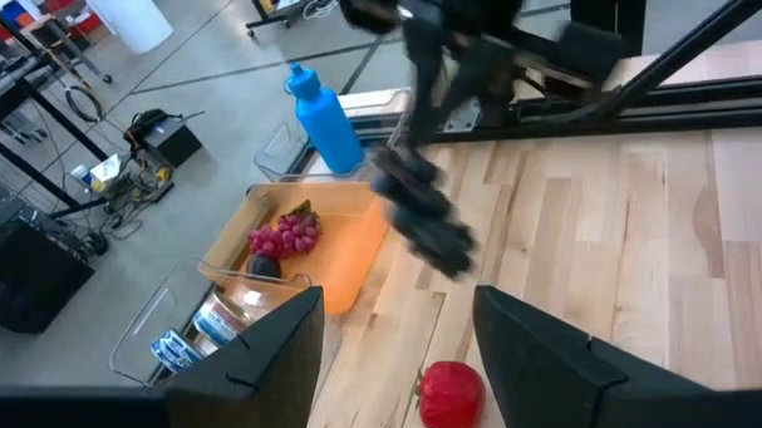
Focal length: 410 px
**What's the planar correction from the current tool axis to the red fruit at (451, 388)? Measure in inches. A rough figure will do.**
3 in right / 8 in down

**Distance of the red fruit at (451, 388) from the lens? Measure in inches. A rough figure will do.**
Around 14 in

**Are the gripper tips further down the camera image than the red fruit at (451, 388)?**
No

